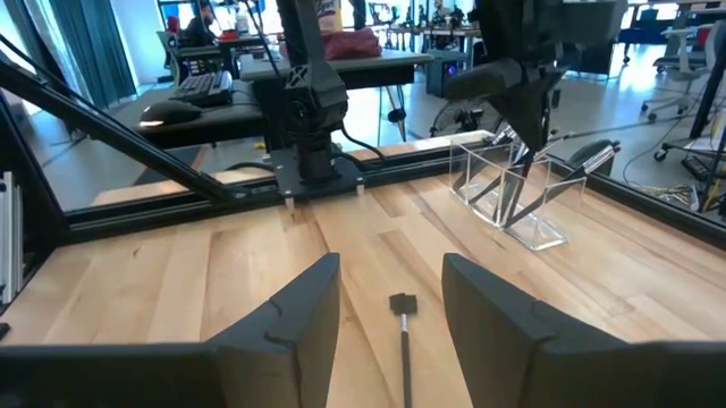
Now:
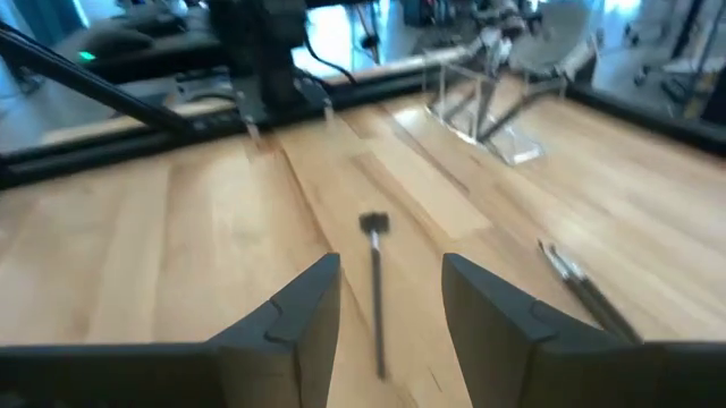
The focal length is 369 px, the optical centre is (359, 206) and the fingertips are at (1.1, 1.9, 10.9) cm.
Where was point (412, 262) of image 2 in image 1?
[439, 347]
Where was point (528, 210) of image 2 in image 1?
[548, 297]
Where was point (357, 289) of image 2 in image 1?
[387, 371]
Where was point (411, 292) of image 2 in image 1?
[439, 377]
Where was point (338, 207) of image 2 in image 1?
[368, 284]
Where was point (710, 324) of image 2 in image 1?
out of view
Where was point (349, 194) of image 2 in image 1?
[379, 271]
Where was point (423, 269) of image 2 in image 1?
[450, 355]
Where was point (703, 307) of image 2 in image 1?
out of view
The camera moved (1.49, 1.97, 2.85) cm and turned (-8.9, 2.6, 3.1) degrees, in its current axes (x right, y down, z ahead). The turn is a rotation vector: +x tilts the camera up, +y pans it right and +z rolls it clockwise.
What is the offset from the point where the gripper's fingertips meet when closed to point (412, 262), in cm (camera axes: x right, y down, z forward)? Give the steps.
In image 1: (439, 347)
Lens distortion: small
With the camera's turn undone = (439, 347) rotated by (8.9, -2.6, -3.1) degrees = (424, 280)
Parallax in y = 280 - 262 = 18 px
Pixels from centre = 280 - 206 = 74 px
Depth = (focal length * move down - pixels from centre * move ahead) / parallax = (369 * 1.97 - 74 * 2.85) / 18 = (726.93 - 210.9) / 18 = 516.03 / 18 = 28.7 cm
Right of the camera = (x - centre x) * depth / focal length = (412 - 359) * 28.7 / 369 = 4.1 cm
Down from the camera = (y - centre y) * depth / focal length = (262 - 206) * 28.7 / 369 = 4.4 cm
From the fingertips = (right, down, depth) - fingertips = (4.1, 4.4, 28.7) - (1.1, 1.9, 10.9) = (3.0, 2.5, 17.8) cm
If I closed now, would that point be between the fingertips? no
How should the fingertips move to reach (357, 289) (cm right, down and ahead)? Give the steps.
In image 1: (387, 371)
Lens distortion: small
With the camera's turn undone = (387, 371) rotated by (8.9, -2.6, -3.1) degrees = (376, 305)
Parallax in x = 376 - 357 = 19 px
Pixels from centre = 376 - 359 = 17 px
Depth = (focal length * move right - pixels from centre * move ahead) / parallax = (369 * 1.49 - 17 * 2.85) / 19 = (549.81 - 48.45) / 19 = 501.36 / 19 = 26.4 cm
Right of the camera = (x - centre x) * depth / focal length = (357 - 359) * 26.4 / 369 = -0.1 cm
Down from the camera = (y - centre y) * depth / focal length = (289 - 206) * 26.4 / 369 = 5.9 cm
From the fingertips = (right, down, depth) - fingertips = (-0.1, 5.9, 26.4) - (1.1, 1.9, 10.9) = (-1.2, 4.0, 15.5) cm
If I closed now, would that point be between the fingertips? no
